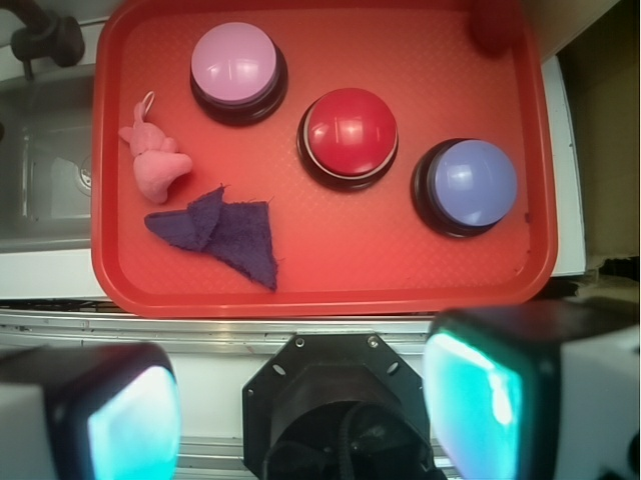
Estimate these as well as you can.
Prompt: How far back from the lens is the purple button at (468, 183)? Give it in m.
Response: 0.260

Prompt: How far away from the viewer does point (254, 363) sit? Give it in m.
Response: 0.281

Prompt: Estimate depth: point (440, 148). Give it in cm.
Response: 27.6

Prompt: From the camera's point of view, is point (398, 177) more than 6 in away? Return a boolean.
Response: True

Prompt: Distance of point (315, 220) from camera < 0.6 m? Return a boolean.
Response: True

